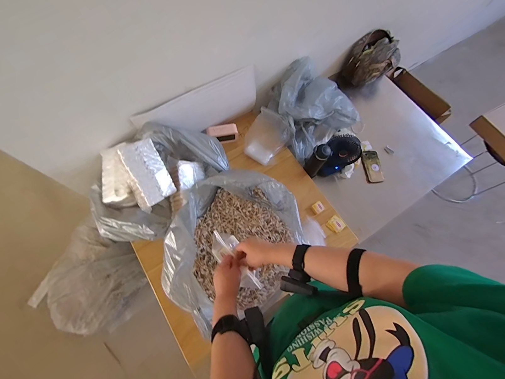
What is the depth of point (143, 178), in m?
0.778
